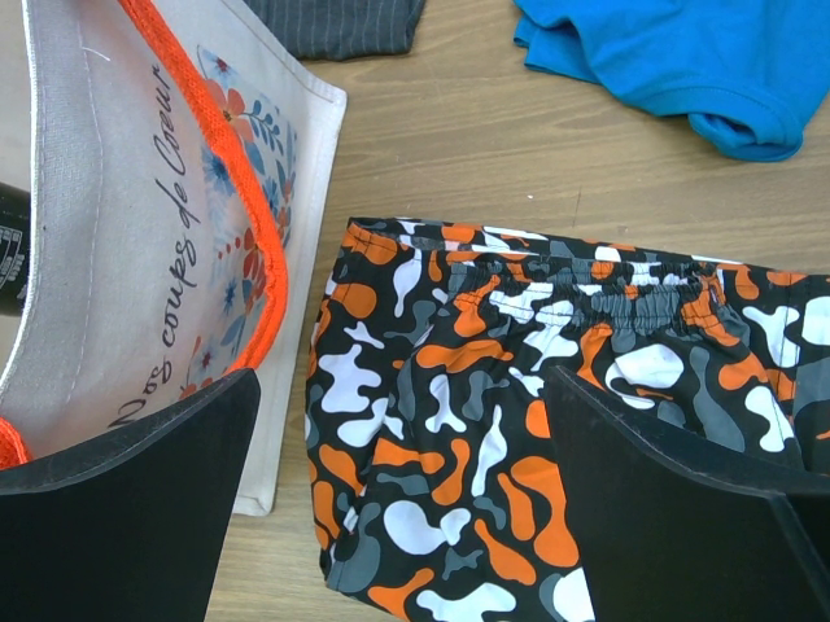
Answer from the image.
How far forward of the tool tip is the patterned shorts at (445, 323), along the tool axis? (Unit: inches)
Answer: 4.8 in
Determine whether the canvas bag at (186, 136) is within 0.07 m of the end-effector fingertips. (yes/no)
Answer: no
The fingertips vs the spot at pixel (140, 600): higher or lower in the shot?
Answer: higher
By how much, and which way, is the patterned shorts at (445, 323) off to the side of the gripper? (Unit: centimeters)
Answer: right 2.4 cm
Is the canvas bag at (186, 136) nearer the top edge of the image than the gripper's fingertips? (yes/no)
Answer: yes
